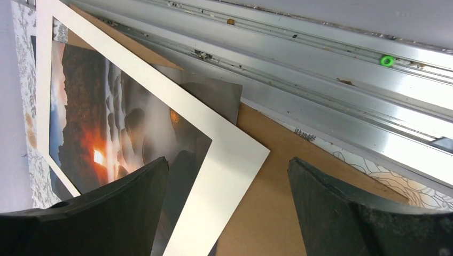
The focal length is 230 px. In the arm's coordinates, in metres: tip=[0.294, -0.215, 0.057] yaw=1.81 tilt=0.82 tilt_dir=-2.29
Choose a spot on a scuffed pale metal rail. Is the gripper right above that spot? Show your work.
Scuffed pale metal rail: at (375, 108)
Spot straight below the gripper: (259, 141)
Gap right in the image: about 0.078 m
Gap up in the image: about 0.030 m
Image right, in the arm's axes = (cos(yaw), sin(yaw)) = (cos(1.81), sin(1.81)) = (-0.237, 0.972)
Image up, in the arm's axes = (-sin(yaw), cos(yaw)) = (-0.972, -0.237)
Move = gap right * image right + gap up * image up = 0.078 * (-0.237, 0.972) + 0.030 * (-0.972, -0.237) = (-0.048, 0.069) m
Goal = tip + move = (0.294, -0.215) + (-0.048, 0.069) = (0.246, -0.146) m
Distance to move = sqrt((-0.048)^2 + 0.069^2) = 0.084 m
Lined up (within 0.02 m)? 0.084 >= 0.02, so no
